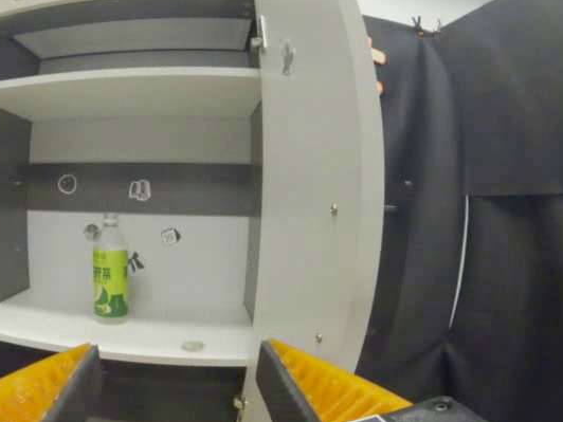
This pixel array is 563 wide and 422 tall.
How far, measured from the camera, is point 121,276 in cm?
54.8

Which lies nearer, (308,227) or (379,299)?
(308,227)

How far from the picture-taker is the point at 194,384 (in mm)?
626

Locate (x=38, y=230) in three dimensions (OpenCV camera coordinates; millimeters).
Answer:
(-536, 49, 614)

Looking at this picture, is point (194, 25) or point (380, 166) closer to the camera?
point (380, 166)

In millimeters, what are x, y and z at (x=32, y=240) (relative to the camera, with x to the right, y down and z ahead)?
(-553, 78, 608)

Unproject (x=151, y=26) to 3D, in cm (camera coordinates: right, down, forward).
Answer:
(-21.8, -41.1, 53.2)

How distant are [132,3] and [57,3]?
127mm

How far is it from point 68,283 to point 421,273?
107.7cm

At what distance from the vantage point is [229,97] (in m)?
0.570

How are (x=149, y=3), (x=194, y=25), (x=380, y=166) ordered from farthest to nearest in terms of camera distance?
1. (x=194, y=25)
2. (x=149, y=3)
3. (x=380, y=166)

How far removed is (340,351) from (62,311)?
0.562 metres

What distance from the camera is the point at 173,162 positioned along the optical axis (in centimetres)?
70.0

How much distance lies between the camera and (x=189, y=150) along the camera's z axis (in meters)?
0.708

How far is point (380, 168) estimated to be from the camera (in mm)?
193

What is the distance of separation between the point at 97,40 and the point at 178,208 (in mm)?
461

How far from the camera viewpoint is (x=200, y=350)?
0.473 m

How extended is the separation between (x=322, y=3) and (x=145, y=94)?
0.410 meters

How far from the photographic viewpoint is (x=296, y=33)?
0.286m

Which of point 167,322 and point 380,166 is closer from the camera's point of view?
point 380,166

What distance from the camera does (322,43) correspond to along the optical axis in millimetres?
231

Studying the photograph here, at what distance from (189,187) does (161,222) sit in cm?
10.7

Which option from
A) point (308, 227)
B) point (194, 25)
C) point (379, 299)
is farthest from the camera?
point (379, 299)
